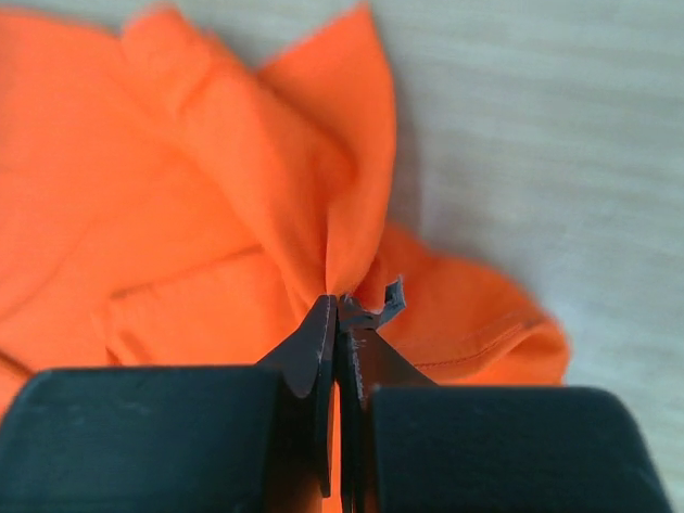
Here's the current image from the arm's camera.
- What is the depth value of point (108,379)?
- 3.4cm
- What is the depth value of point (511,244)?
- 19.7cm
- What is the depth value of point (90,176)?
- 25.8cm
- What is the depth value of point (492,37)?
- 19.1cm
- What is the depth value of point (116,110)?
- 24.9cm
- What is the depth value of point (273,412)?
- 3.6cm
